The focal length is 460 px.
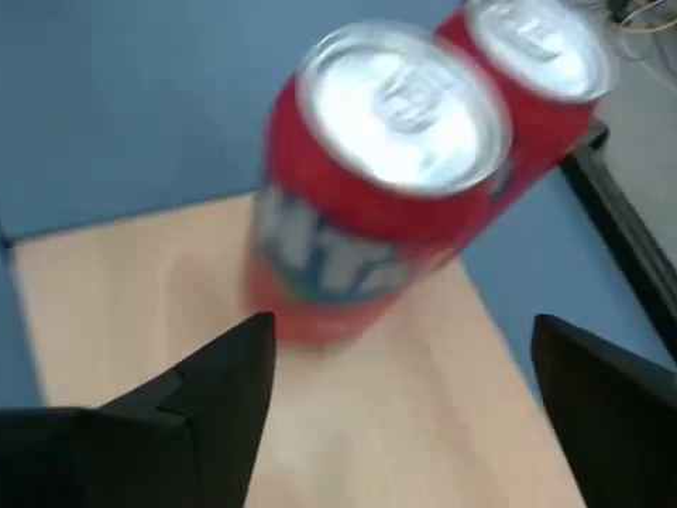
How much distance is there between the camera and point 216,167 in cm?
28.0

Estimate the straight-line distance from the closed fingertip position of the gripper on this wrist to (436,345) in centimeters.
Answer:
11.4

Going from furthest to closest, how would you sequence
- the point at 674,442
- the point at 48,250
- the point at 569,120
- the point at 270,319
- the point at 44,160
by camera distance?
the point at 44,160 > the point at 48,250 > the point at 569,120 > the point at 270,319 > the point at 674,442

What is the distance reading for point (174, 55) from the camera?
30.7 cm

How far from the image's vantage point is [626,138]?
187.2 cm

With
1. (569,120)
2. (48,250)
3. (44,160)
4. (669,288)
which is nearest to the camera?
(569,120)

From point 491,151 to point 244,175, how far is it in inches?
7.60

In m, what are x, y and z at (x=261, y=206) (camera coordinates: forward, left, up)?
(0.145, 0.024, 0.015)

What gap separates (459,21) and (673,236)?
6.514ft

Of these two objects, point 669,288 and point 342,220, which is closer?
point 342,220

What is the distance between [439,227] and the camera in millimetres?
119

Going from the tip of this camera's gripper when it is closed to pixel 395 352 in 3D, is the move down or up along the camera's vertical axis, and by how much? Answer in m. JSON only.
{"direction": "down", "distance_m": 0.026}

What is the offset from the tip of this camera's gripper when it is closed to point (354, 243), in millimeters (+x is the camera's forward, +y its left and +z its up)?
(14, 13, 22)

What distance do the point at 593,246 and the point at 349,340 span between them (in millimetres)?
240

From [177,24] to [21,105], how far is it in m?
0.114

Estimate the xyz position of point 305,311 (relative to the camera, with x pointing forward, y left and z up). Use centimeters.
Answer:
(16.3, 1.1, -2.0)

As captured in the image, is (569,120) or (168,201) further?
(168,201)

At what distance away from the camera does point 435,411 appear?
0.201 meters

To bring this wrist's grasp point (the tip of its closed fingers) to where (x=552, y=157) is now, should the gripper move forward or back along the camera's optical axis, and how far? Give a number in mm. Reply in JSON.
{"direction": "forward", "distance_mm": 51}

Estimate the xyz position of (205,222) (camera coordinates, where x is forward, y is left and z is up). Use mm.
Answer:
(219, 62, 15)

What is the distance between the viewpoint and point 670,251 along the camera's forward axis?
1630 millimetres

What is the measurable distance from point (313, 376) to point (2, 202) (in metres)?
0.180

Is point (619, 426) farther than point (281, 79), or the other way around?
point (281, 79)

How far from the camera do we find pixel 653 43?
2301mm

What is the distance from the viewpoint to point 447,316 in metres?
0.224

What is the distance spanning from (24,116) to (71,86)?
3.2 centimetres

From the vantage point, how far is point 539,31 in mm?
145
